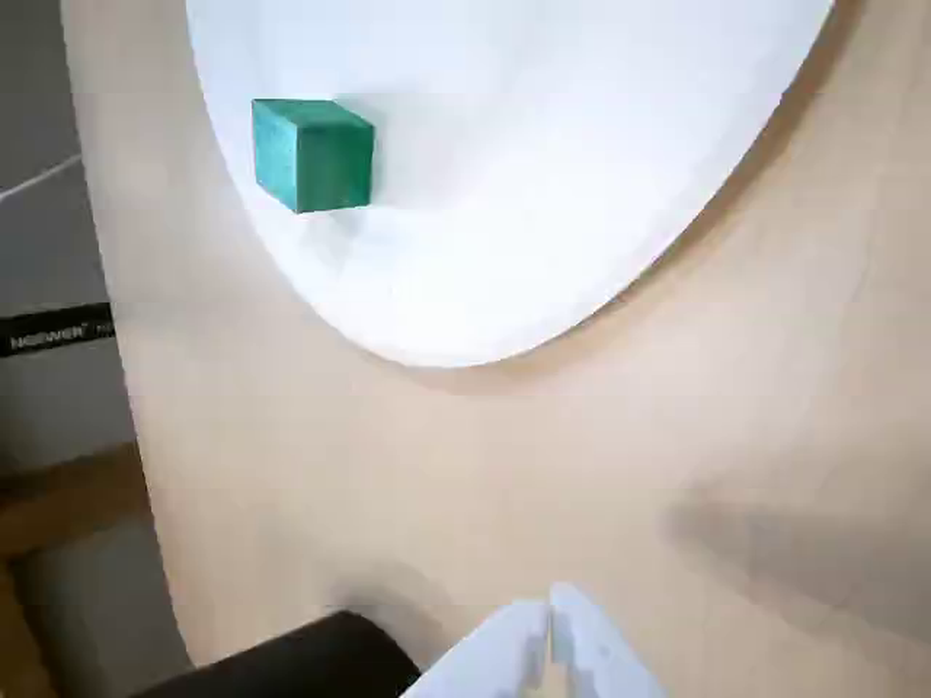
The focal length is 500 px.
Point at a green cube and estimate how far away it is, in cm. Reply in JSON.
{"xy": [313, 154], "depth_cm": 12.2}
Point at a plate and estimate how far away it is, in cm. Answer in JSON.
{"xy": [582, 175], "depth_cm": 9.9}
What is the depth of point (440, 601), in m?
0.177
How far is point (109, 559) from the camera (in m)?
0.643
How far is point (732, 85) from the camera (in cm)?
8.0
